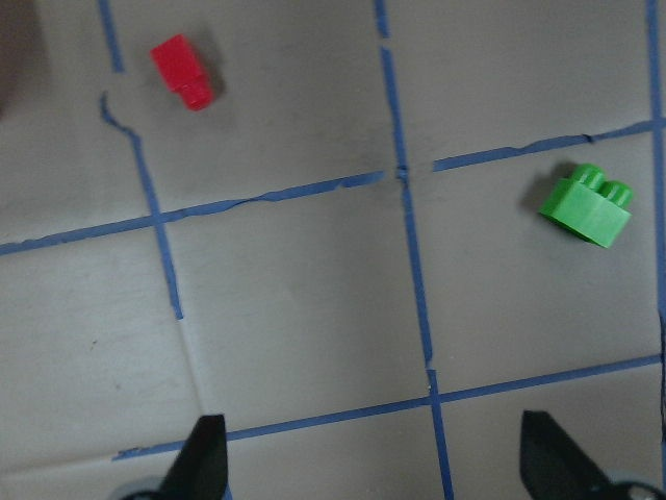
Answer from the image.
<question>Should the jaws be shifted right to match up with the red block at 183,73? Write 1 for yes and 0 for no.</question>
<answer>0</answer>
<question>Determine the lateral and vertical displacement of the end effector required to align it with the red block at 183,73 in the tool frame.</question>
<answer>left by 14.0 centimeters / up by 17.7 centimeters</answer>
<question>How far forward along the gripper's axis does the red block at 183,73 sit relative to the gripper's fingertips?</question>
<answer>approx. 26.6 centimeters</answer>
